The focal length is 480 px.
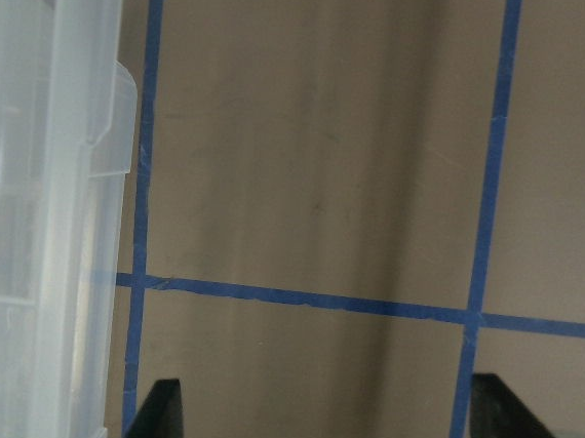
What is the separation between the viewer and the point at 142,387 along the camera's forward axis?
1.150ft

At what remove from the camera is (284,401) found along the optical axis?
0.343m

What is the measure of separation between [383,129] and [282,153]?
0.069 m

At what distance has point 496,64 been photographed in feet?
1.012

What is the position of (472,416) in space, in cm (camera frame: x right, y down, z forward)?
(5.4, 6.0, 14.4)

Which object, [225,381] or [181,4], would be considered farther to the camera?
[225,381]

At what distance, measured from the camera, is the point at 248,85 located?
1.055 ft

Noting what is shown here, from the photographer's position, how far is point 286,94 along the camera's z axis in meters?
0.320

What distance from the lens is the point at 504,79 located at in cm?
30.9

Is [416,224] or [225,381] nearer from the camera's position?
[416,224]

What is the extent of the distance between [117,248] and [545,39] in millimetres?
319

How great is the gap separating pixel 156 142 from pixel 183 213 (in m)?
0.053

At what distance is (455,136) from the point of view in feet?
1.036

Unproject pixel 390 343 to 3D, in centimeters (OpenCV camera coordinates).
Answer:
(6.8, 8.7, 33.3)

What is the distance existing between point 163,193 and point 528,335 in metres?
0.269

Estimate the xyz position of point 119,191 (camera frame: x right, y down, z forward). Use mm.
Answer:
(-121, -19, 333)

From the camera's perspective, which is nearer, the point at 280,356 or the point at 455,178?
the point at 455,178

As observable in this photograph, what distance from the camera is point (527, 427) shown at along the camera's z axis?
0.374ft

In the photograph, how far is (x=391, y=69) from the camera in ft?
1.029

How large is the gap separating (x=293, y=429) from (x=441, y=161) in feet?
0.710

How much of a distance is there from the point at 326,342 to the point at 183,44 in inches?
8.97
